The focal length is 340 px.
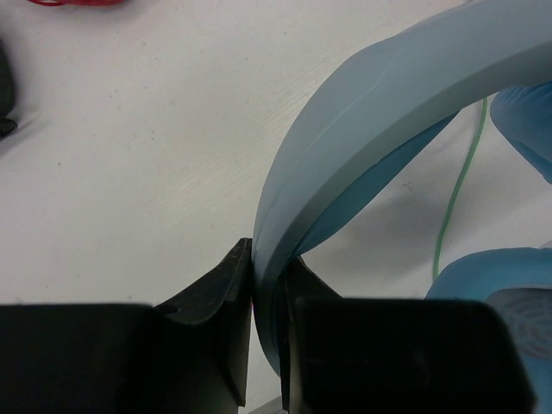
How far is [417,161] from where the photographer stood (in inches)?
12.31

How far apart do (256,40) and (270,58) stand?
2.0 cm

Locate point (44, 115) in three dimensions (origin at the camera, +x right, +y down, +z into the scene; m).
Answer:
(-0.234, -0.096, 0.333)

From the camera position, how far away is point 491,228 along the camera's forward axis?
31.5 centimetres

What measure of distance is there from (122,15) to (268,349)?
1.118 ft

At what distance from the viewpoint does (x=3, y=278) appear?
355 mm

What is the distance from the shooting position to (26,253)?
35.0 cm

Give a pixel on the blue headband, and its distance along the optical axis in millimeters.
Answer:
[362, 121], 84 millimeters

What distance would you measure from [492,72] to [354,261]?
268mm

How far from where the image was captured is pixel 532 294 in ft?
0.553

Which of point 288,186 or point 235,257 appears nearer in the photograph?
point 288,186

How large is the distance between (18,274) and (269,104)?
31.8 centimetres

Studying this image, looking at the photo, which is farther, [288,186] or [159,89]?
[159,89]

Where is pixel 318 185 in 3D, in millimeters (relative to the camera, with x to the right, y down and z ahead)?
(10, -7, 87)

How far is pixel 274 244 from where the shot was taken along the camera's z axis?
99 mm

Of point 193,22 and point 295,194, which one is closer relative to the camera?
point 295,194

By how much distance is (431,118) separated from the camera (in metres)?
0.077

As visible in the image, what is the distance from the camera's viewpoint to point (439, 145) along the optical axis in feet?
1.016
